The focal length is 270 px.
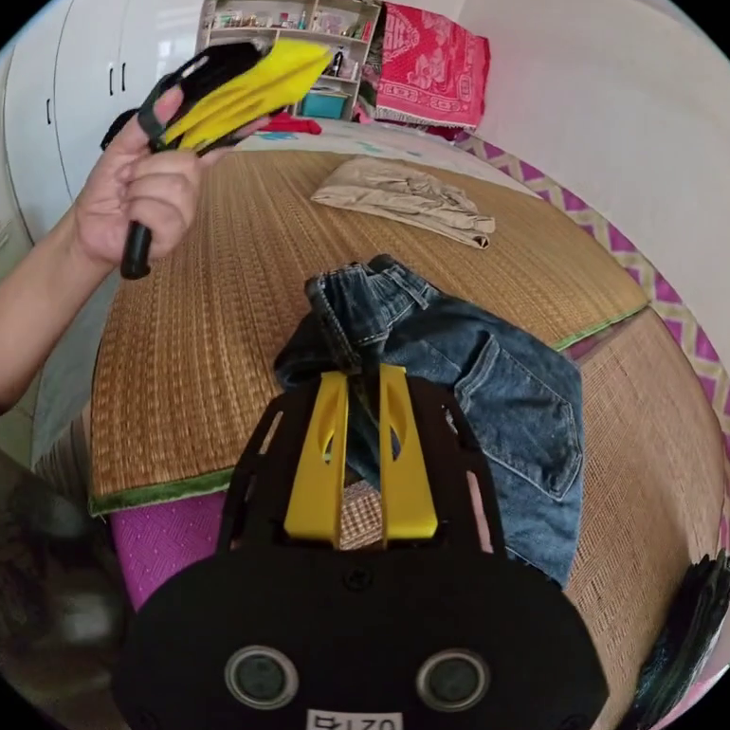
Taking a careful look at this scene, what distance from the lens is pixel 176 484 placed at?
0.284 metres

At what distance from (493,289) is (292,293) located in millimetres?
538

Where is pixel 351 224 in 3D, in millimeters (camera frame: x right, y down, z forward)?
(-40, -401, 714)

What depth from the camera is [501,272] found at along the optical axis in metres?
0.771

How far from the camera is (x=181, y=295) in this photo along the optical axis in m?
0.454

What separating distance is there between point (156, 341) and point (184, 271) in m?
0.193

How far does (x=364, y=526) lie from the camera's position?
1.043 ft

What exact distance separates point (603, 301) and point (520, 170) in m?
2.055

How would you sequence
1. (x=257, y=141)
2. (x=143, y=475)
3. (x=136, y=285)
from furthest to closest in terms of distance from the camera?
(x=257, y=141) > (x=136, y=285) > (x=143, y=475)

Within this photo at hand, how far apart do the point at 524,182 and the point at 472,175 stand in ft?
3.483

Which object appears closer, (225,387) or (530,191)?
(225,387)

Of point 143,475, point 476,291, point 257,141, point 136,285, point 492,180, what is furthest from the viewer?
point 492,180

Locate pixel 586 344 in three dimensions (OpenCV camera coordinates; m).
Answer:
(0.708, -0.071, 0.693)

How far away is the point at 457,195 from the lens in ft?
3.139

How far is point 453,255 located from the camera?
74.4cm

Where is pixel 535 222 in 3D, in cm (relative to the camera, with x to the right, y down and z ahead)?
(101.9, -86.5, 130.9)

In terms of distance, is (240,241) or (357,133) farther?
(357,133)

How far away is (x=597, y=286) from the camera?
1.041 m

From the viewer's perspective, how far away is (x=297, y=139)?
4.306ft

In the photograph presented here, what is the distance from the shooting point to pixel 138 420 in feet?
1.024

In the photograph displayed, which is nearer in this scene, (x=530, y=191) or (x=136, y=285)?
(x=136, y=285)

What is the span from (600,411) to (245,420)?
81.2 centimetres

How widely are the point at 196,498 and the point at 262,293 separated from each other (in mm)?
375
